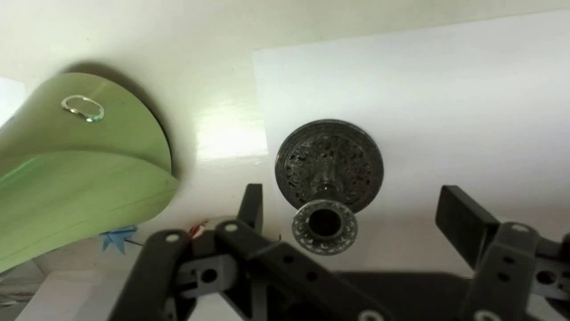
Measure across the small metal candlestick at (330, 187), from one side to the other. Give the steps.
True size ≈ 9.2 cm
Opposite edges: (276, 161), (367, 205)
Apparent size = √((367 - 276)² + (205 - 161)²) = 101 px
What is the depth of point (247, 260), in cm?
9.5
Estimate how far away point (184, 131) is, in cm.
29.5
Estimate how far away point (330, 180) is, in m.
0.257
